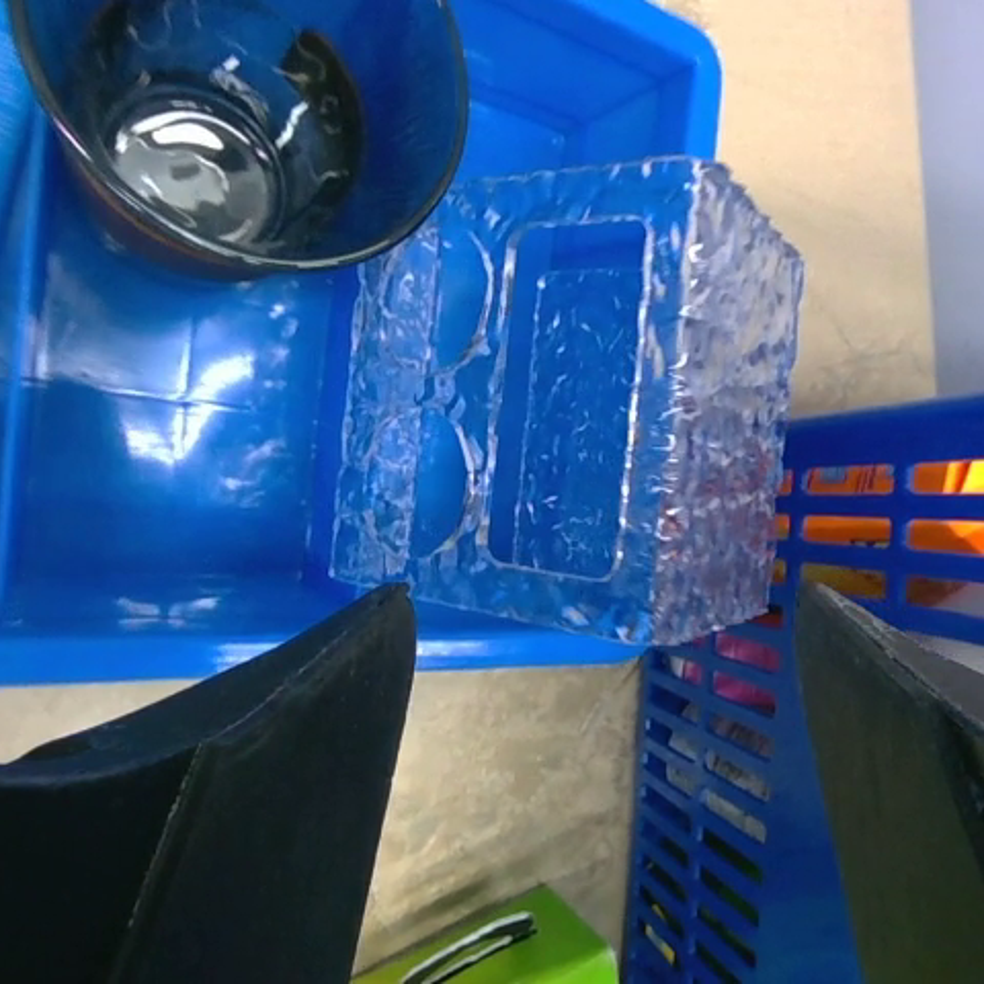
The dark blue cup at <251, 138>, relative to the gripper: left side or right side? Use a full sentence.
The dark blue cup at <251, 138> is positioned to the gripper's left.
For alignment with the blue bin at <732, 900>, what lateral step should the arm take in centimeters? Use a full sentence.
Lining my fingers up with the blue bin at <732, 900> takes a sideways move of 4.8 centimetres to the right.
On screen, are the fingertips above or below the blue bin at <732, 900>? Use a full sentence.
The fingertips appear above the blue bin at <732, 900> in the picture.
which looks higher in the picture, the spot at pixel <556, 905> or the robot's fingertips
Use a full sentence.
In the picture, the robot's fingertips appear higher than the spot at pixel <556, 905>.
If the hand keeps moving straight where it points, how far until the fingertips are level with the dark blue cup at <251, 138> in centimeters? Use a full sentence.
Only counting the approach direction, the dark blue cup at <251, 138> is forward of the fingertip plane by 15.1 centimetres.
